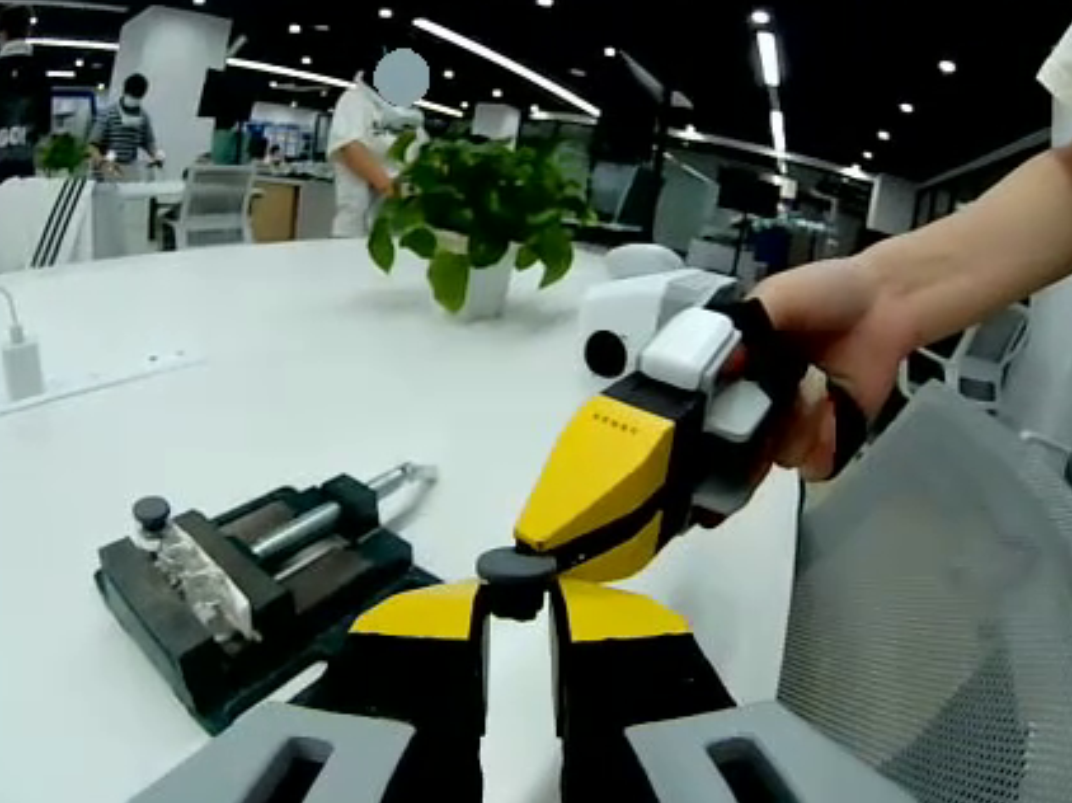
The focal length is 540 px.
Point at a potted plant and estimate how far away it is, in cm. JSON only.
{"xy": [481, 207], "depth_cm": 74.0}
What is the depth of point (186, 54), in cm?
401.6
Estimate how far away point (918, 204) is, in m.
4.378
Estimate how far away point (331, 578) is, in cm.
23.1
